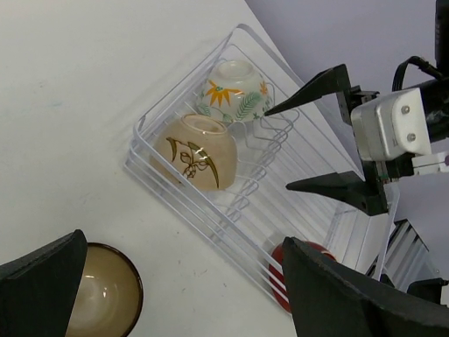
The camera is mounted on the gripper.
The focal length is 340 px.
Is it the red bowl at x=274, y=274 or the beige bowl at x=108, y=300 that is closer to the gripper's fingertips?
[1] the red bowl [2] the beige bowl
2
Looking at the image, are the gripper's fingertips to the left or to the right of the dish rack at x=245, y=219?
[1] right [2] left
2
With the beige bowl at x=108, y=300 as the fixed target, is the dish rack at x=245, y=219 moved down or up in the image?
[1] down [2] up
1
